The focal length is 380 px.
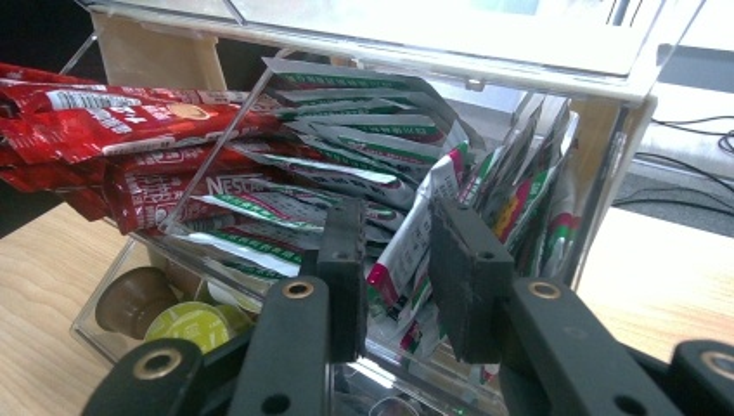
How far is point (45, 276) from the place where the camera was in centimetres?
39.2

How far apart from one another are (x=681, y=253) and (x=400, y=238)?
415mm

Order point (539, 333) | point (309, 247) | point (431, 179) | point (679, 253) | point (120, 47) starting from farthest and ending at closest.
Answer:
point (679, 253) → point (120, 47) → point (309, 247) → point (431, 179) → point (539, 333)

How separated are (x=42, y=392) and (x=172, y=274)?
0.151 m

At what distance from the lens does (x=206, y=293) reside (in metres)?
0.268

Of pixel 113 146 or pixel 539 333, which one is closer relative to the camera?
pixel 539 333

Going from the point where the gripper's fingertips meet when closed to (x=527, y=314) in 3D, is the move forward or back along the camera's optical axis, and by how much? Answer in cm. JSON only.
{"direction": "back", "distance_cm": 4.8}

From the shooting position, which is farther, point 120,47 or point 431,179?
point 120,47

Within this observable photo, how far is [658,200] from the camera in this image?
4.732ft

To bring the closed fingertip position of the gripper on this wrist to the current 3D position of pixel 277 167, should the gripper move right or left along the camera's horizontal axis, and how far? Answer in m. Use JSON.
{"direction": "left", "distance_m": 0.047}

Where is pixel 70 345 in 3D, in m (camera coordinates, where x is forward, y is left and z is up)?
(0.331, 0.263, -0.123)

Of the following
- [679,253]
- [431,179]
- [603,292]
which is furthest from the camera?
[679,253]

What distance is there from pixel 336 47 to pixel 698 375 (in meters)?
0.124

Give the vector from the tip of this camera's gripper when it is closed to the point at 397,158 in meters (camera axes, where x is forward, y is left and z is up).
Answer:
(0.040, -0.004, 0.026)

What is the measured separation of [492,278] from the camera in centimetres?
7.4

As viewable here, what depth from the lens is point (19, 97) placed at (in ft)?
0.442

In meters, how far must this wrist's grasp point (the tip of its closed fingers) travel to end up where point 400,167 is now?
0.046

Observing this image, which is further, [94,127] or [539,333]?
[94,127]

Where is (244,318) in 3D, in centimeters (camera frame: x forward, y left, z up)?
(24.8, 8.0, -7.3)

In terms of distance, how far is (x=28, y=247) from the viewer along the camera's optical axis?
425 mm

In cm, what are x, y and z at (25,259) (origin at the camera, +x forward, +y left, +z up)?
(41.2, 37.6, -5.7)

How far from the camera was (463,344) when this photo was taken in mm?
79

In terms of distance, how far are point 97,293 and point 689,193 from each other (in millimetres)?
1892

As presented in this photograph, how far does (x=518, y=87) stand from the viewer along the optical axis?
0.106 meters

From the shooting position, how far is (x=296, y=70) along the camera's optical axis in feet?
0.491

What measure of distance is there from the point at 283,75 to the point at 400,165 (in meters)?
0.061

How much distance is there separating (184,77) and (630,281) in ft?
1.375
